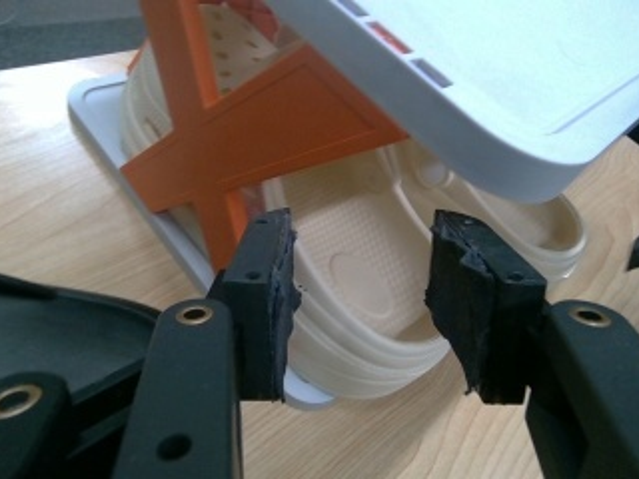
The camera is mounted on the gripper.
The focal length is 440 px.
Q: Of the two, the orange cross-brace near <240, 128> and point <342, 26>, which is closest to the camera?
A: point <342, 26>
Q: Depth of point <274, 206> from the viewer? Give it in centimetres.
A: 19 centimeters
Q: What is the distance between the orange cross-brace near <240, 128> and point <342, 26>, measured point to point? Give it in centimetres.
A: 6 centimeters
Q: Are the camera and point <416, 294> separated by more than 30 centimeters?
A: no
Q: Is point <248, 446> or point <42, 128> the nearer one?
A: point <248, 446>
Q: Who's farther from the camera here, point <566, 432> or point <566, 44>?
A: point <566, 44>
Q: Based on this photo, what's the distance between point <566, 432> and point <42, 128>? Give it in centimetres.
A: 31 centimeters
